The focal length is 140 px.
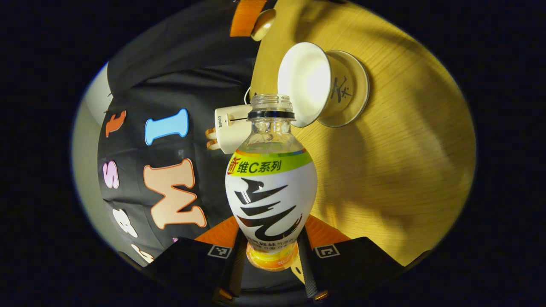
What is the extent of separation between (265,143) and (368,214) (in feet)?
0.506

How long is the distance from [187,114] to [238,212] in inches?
31.39

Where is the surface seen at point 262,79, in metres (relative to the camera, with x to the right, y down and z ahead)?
(-0.045, -0.340, 0.459)

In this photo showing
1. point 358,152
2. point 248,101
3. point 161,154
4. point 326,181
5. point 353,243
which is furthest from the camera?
point 248,101

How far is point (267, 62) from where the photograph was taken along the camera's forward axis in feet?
1.235

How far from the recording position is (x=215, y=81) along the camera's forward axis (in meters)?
0.705

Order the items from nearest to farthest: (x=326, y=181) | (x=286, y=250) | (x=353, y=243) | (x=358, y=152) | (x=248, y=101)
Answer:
(x=353, y=243)
(x=286, y=250)
(x=358, y=152)
(x=326, y=181)
(x=248, y=101)

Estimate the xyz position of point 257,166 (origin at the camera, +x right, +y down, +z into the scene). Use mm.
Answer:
(-9, 7, 77)

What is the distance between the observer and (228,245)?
0.073 m

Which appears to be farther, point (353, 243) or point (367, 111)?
point (367, 111)

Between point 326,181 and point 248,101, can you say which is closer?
point 326,181

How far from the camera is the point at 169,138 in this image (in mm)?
594

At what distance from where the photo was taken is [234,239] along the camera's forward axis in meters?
0.081

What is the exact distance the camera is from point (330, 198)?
199 mm

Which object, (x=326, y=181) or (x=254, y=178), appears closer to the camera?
(x=254, y=178)

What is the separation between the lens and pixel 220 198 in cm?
60.7

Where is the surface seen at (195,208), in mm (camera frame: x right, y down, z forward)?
(-385, 291, 546)

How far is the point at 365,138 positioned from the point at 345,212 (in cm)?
12.1

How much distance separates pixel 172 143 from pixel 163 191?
0.296 m

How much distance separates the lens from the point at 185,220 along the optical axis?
0.510 meters

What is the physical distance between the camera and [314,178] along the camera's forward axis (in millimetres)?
87

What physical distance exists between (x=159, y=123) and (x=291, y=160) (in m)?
0.882
